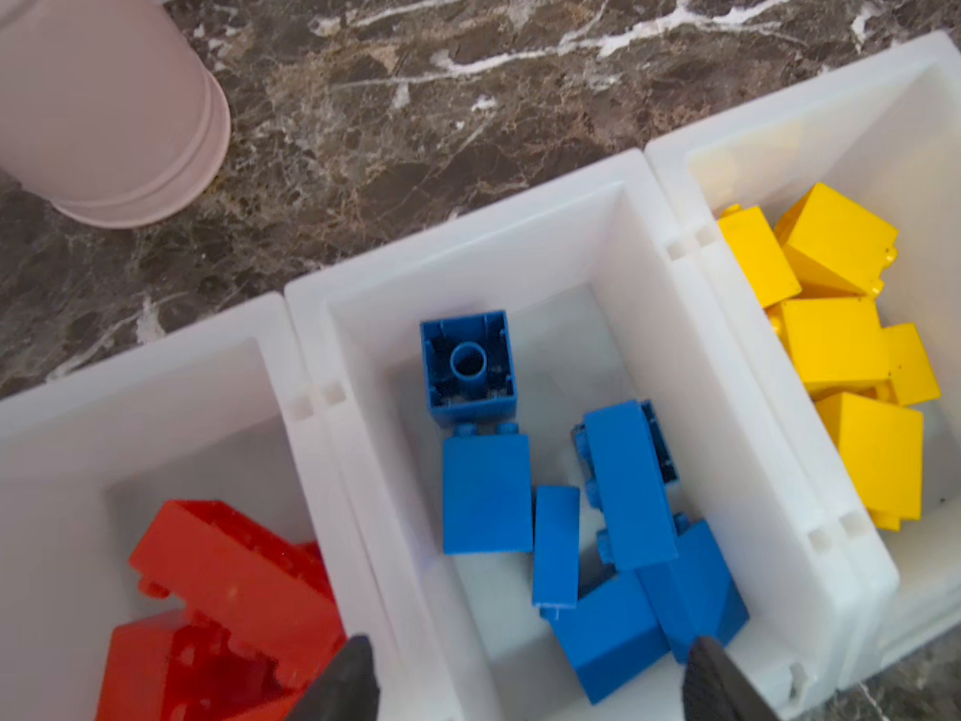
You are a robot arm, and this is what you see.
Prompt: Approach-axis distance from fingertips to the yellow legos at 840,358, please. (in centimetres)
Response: around 12.2 centimetres

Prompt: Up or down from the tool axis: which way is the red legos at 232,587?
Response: down

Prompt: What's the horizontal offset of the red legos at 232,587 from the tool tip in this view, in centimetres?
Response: left by 8.3 centimetres

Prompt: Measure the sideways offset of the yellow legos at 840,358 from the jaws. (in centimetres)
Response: right by 12.3 centimetres

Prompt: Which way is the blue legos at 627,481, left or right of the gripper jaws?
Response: right

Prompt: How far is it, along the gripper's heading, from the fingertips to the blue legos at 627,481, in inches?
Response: around 2.9 inches

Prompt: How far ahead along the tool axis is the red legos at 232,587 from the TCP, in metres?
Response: around 0.049 metres

